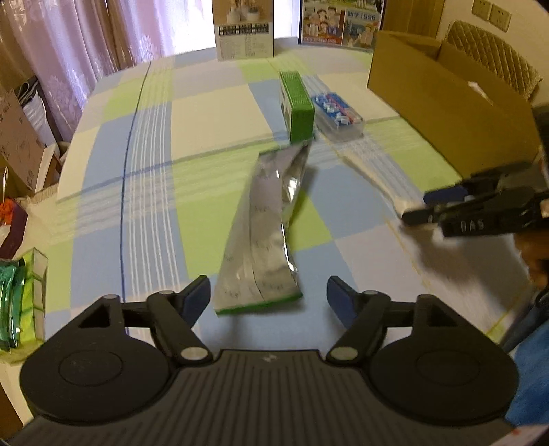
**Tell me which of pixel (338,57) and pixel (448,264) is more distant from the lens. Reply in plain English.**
Pixel (338,57) is the farther one.

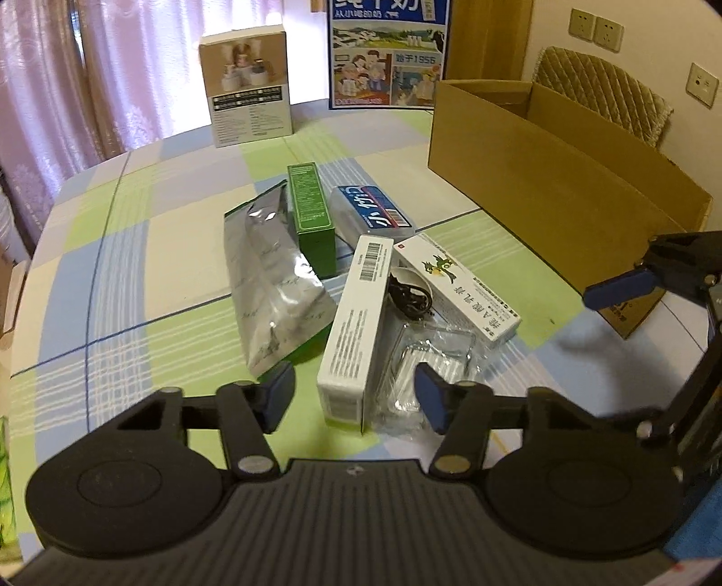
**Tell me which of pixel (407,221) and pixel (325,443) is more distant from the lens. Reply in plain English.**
Pixel (407,221) is the farther one.

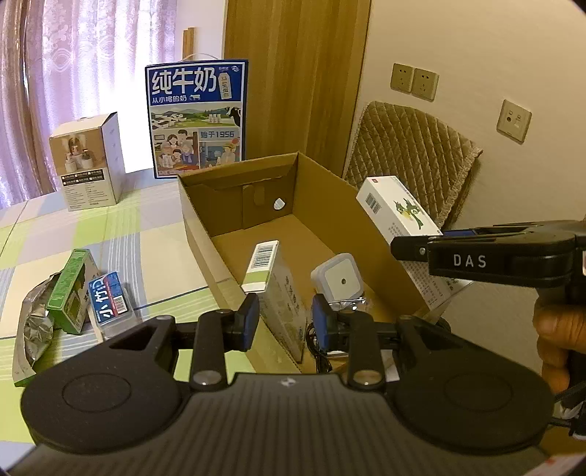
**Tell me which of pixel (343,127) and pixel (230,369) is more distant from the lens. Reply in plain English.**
Pixel (343,127) is the farther one.

